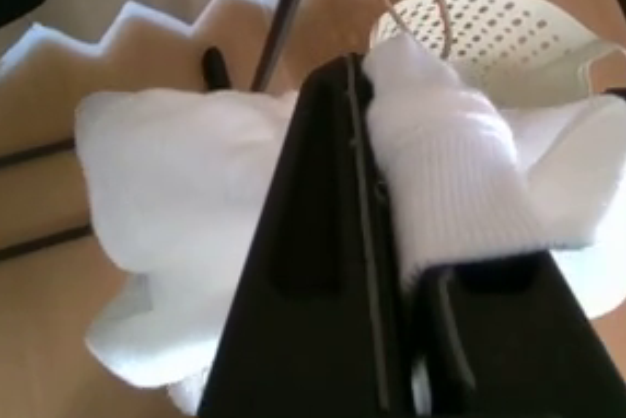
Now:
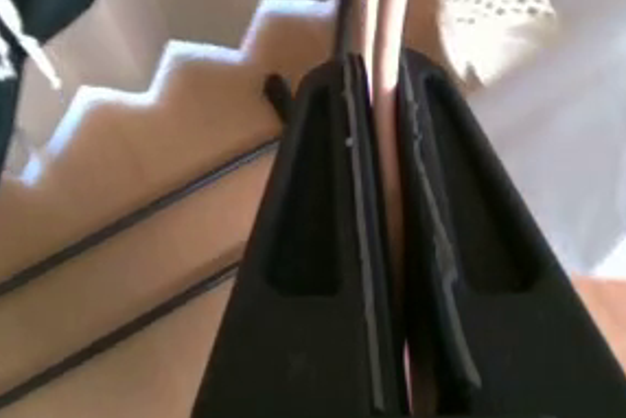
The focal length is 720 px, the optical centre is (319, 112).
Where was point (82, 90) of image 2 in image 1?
[34, 28]
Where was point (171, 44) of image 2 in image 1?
[129, 5]
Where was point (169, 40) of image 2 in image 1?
[128, 1]
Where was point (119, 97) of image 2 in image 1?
[68, 42]
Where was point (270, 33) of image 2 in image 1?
[221, 14]
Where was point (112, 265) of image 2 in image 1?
[24, 191]
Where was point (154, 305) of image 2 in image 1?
[54, 236]
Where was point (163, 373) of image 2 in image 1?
[47, 298]
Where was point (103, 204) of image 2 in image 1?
[30, 133]
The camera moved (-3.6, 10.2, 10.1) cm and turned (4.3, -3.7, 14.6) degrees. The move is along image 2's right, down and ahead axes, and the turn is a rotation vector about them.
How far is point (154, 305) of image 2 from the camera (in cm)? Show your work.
In image 1: (54, 236)
Lens distortion: small
Without the rotation = (54, 236) rotated by (-4.3, 3.7, -14.6) degrees = (147, 346)
Shift in y = 346 - 305 = 41 px
Pixels from centre = 346 - 112 = 234 px
Depth = (focal length * move down - pixels from centre * move ahead) / shift = (720 * 10.2 - 234 * 10.1) / 41 = (7344 - 2363.4) / 41 = 4980.6 / 41 = 121.5 cm
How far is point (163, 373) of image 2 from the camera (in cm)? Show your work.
In image 1: (47, 298)
Lens distortion: small
Without the rotation = (47, 298) rotated by (-4.3, 3.7, -14.6) degrees = (155, 410)
Shift in y = 410 - 373 = 37 px
Pixels from centre = 410 - 112 = 298 px
Depth = (focal length * move down - pixels from centre * move ahead) / shift = (720 * 10.2 - 298 * 10.1) / 37 = (7344 - 3009.8) / 37 = 4334.2 / 37 = 117.1 cm
